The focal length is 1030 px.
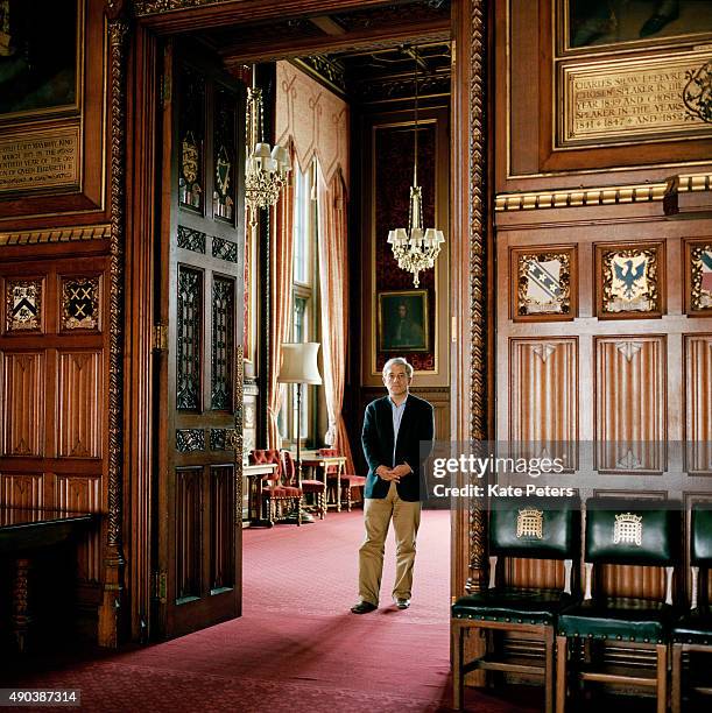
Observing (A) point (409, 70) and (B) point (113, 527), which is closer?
(B) point (113, 527)

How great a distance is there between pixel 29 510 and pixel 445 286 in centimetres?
1005

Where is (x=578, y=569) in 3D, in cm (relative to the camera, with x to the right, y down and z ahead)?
(107, 102, 496)

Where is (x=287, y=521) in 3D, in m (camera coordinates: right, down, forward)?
(-0.82, 1.98, 12.34)

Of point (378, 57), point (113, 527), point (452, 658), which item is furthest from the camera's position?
point (378, 57)

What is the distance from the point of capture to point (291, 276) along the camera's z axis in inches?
535

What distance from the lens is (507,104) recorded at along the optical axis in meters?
5.26

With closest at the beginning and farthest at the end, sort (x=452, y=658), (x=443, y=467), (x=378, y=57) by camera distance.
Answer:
(x=452, y=658), (x=443, y=467), (x=378, y=57)

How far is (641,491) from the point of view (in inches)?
194

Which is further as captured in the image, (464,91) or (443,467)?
(443,467)

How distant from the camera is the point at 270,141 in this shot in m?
13.1

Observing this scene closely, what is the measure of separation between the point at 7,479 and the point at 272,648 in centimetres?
196

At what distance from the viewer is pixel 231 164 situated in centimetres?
682

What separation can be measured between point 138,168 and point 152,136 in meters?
0.20

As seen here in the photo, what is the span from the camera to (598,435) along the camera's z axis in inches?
199

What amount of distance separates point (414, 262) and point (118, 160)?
7.81 metres

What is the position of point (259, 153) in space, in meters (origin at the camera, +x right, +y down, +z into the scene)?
(-0.92, -1.94, 9.81)

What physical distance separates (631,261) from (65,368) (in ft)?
11.0

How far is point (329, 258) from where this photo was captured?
1470 centimetres

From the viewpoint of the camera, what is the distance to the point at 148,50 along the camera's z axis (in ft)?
20.0

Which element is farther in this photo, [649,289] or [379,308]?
[379,308]

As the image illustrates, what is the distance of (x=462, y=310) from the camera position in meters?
5.31

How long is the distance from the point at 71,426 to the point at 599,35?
3697mm
